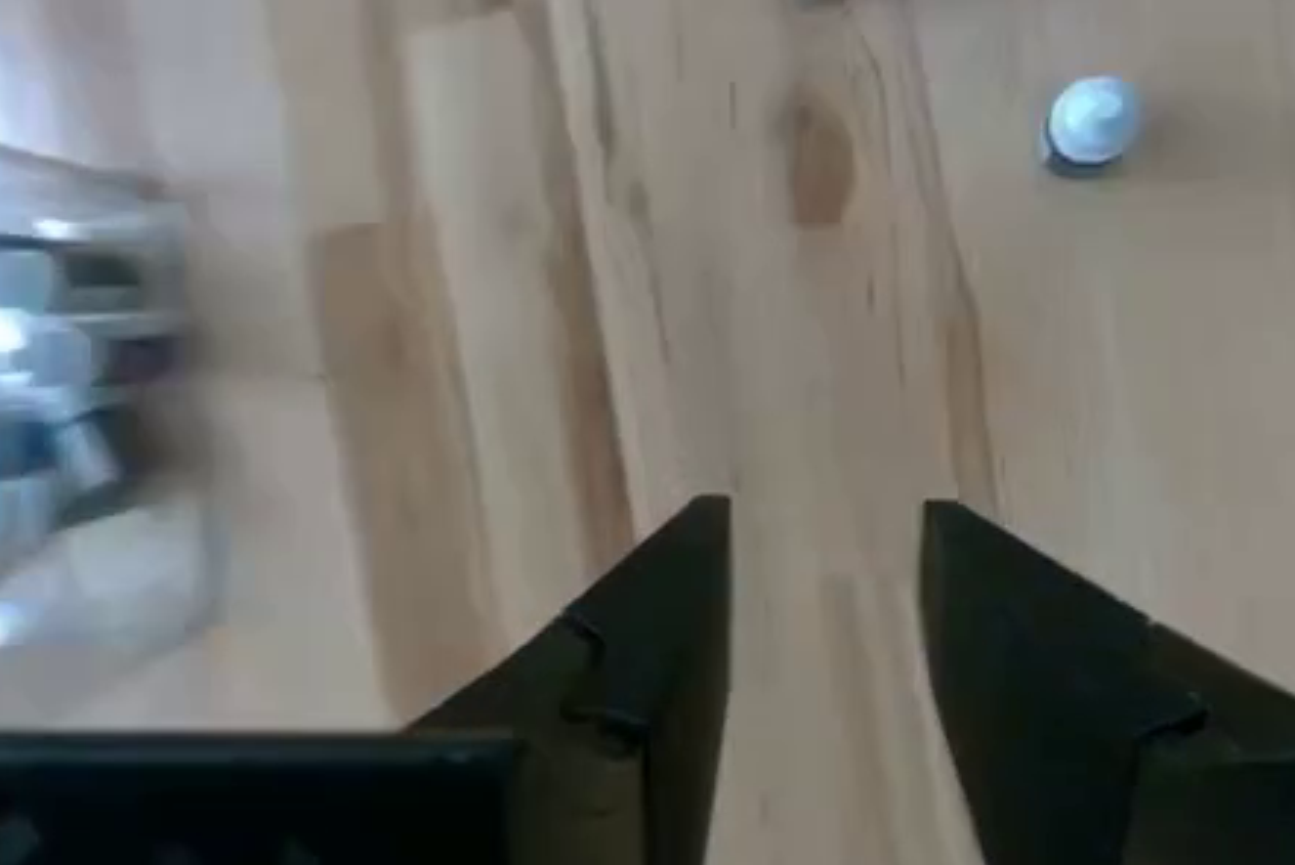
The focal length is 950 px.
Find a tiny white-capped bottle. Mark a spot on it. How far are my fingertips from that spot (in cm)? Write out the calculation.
Where the fingertips would meet: at (842, 549), depth ≈ 11.0 cm
Tiny white-capped bottle: at (1094, 115), depth ≈ 19.2 cm
Forward = object depth - fingertip depth = 19.2 - 11.0 = 8.2 cm
Right of the fingertips ≈ 5.9 cm
Down from the fingertips ≈ -7.3 cm
Straight-line distance = √(forward² + right² + down²) = √(8.2² + 5.9² + (-7.3)²) = 12.5 cm
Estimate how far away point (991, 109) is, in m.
0.240
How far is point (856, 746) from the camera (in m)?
0.261
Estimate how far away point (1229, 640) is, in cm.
23.9
